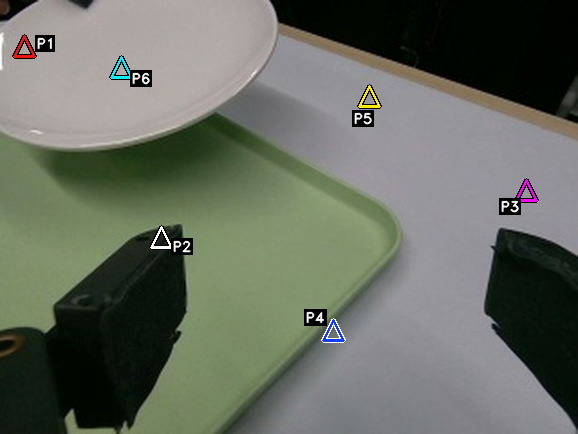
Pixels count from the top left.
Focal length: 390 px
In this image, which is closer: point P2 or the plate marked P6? Point P2 sits closer.
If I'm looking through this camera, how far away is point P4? It's roughly 20.2 centimetres from the lens.
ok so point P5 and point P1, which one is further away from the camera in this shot Point P5 is farther.
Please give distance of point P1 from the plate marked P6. Estimated: 8.5 centimetres.
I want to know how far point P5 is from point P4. Just about 28.0 centimetres.
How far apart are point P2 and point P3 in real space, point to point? Just about 29.8 centimetres.
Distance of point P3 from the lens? I'd say 29.7 centimetres.
